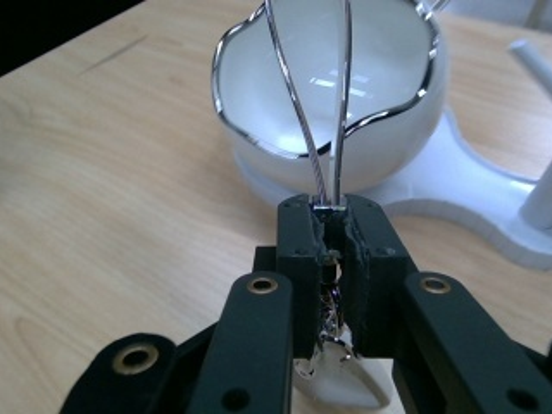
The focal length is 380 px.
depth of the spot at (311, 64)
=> 256 millimeters
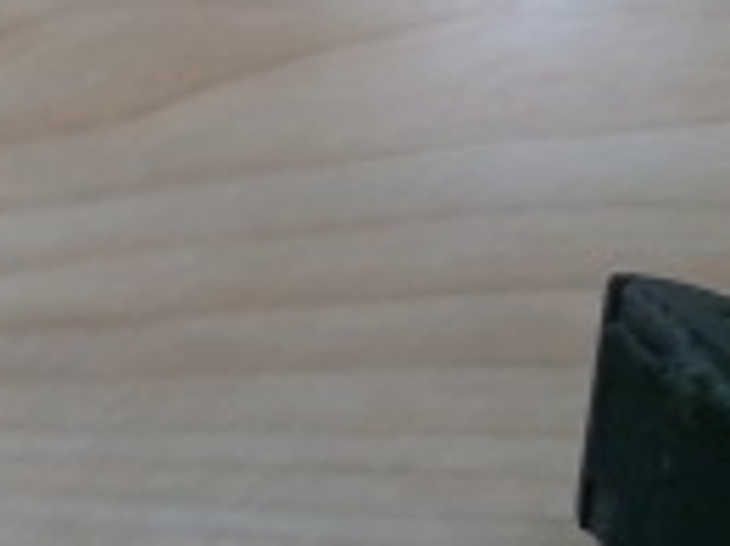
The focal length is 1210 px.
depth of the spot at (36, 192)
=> 148 millimeters
